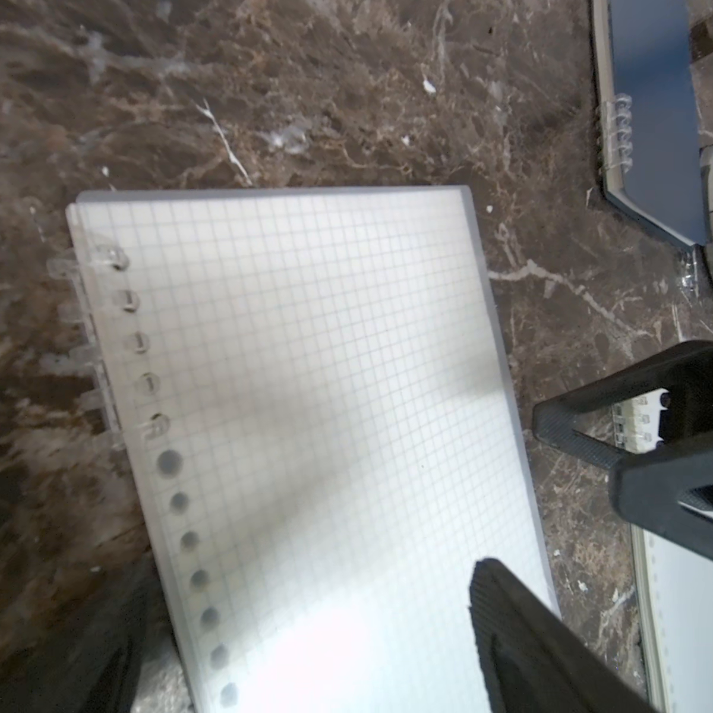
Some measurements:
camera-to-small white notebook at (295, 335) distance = 127 mm.
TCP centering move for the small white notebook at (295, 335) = 5 mm left, 35 mm up.
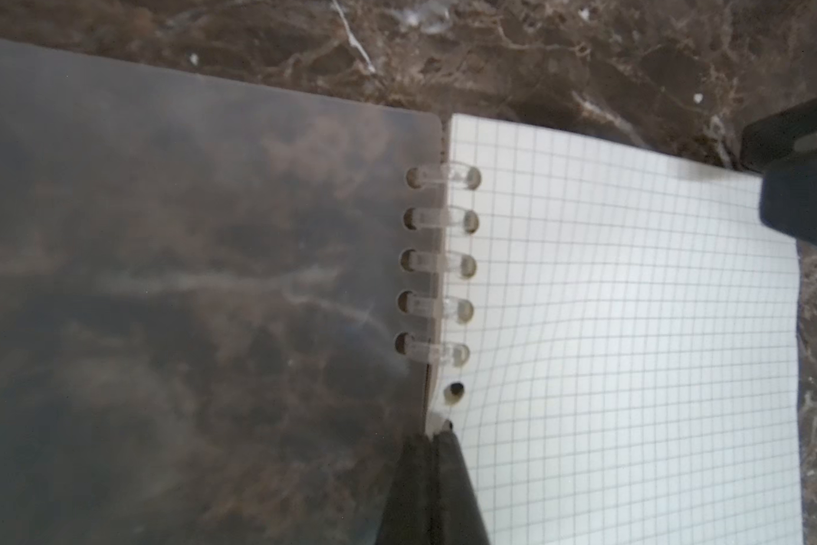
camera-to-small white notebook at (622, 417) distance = 118 mm.
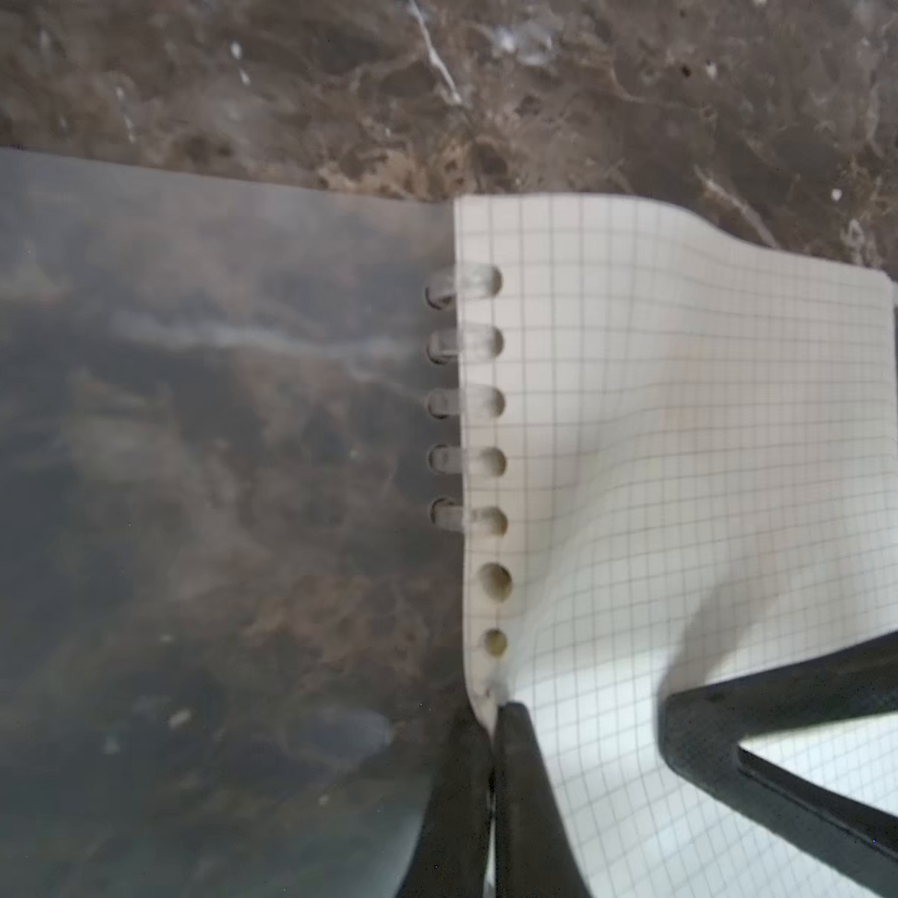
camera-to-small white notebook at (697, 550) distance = 120 mm.
